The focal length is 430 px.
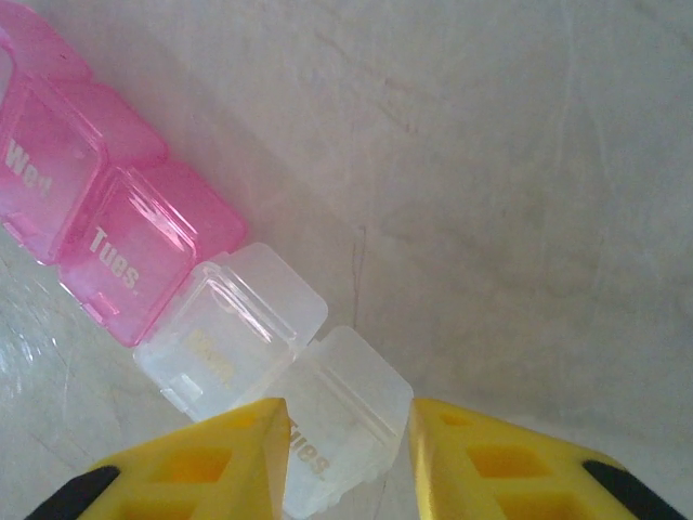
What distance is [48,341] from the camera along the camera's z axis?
5.96 inches

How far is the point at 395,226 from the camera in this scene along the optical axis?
0.093 metres

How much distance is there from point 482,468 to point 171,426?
109 mm

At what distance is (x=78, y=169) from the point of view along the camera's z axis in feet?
0.301

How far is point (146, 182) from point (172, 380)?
4.7cm

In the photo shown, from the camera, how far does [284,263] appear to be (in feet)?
0.346

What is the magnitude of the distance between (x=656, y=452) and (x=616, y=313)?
33 millimetres

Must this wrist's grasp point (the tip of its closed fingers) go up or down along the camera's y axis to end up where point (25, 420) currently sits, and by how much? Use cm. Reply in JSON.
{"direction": "down", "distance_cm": 3.1}

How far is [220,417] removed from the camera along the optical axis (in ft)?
0.263

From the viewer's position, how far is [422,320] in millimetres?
98

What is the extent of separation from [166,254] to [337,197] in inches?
1.57

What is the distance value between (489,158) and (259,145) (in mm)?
51

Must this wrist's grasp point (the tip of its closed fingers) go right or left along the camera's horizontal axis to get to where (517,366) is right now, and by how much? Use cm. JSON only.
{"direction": "right", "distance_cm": 3.7}

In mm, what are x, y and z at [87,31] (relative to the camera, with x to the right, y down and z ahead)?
(-63, -57, 105)

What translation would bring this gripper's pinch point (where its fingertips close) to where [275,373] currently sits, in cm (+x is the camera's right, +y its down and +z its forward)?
(-1.6, -1.0, 0.2)

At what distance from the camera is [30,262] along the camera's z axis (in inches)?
5.54

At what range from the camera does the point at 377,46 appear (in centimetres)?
8.3

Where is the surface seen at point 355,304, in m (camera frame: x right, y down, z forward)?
(0.003, 0.010, 0.103)

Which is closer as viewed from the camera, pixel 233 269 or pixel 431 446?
pixel 431 446

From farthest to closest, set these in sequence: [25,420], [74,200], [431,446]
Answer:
[25,420]
[74,200]
[431,446]

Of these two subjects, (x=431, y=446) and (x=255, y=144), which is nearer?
(x=431, y=446)

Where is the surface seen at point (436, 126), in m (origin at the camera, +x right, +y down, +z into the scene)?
(0.019, -0.027, 0.084)

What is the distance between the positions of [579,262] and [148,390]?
0.131m

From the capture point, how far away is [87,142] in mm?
91

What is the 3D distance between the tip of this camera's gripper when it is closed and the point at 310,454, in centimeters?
1.2

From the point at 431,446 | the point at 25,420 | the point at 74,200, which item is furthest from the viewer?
the point at 25,420
